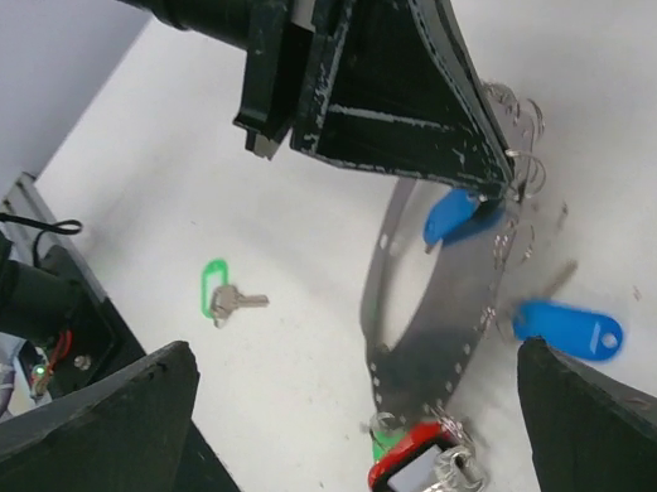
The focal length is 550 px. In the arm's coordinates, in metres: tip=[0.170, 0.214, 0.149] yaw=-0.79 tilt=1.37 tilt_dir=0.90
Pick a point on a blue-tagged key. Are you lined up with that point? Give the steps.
Blue-tagged key: pixel (580, 331)
Going straight down, the gripper lands at: (515, 432)
Error right in the image ~ 0.038 m
Error up in the image ~ 0.041 m
Image right, in the arm's axes = (cos(yaw), sin(yaw)) = (cos(-0.79), sin(-0.79)) = (0.704, -0.710)
Image up, in the arm's axes = (-sin(yaw), cos(yaw)) = (0.710, 0.704)
Move = error right * image right + error up * image up = 0.038 * (0.704, -0.710) + 0.041 * (0.710, 0.704) = (0.056, 0.002) m
Target = tip + move = (0.170, 0.214) + (0.056, 0.002) = (0.226, 0.216) m
Distance to move = sqrt(0.056**2 + 0.002**2) = 0.056 m
Lined up (within 0.02 m)? 0.056 >= 0.02, so no
